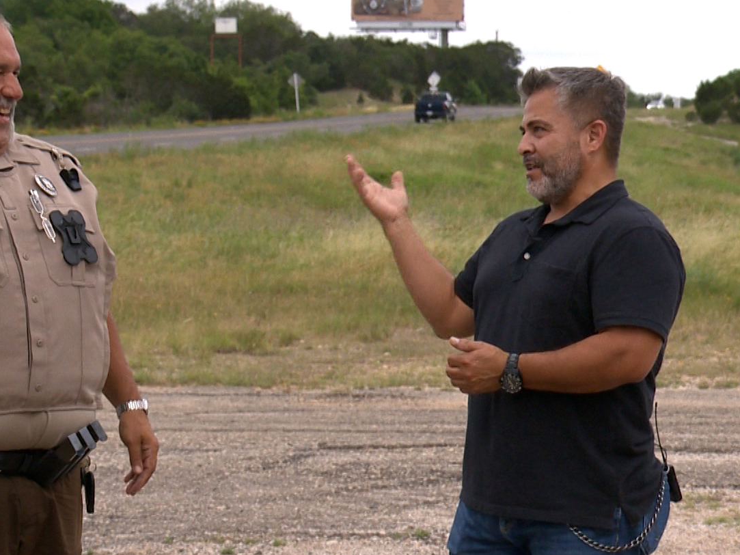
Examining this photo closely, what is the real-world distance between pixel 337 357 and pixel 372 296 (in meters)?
2.67

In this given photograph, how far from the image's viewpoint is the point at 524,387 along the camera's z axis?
2824 mm

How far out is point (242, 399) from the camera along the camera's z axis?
906cm

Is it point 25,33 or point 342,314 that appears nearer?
point 342,314

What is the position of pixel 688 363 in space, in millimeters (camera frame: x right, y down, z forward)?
(2713, 740, 10448)

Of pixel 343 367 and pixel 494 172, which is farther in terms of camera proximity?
pixel 494 172

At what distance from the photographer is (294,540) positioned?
5372mm

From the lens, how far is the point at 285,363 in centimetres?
1069

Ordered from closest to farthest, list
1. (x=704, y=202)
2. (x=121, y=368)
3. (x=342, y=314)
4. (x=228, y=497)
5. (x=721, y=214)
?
(x=121, y=368) → (x=228, y=497) → (x=342, y=314) → (x=721, y=214) → (x=704, y=202)

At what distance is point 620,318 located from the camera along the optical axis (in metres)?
2.72

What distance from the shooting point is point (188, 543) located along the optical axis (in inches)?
209

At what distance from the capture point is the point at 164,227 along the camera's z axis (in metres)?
20.2

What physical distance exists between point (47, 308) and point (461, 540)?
1.17 metres

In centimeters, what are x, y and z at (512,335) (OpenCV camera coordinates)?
(34, 14, 292)

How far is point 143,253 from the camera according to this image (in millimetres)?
16861

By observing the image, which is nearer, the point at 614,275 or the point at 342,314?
the point at 614,275

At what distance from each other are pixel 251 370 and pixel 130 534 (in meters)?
4.76

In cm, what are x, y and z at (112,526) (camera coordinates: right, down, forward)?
(-120, 116, 554)

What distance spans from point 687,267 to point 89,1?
226 ft

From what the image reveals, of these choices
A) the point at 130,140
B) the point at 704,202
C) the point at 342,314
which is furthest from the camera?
the point at 130,140

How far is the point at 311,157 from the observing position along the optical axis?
99.6ft

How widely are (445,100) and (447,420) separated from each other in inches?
1847

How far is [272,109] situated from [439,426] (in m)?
53.4
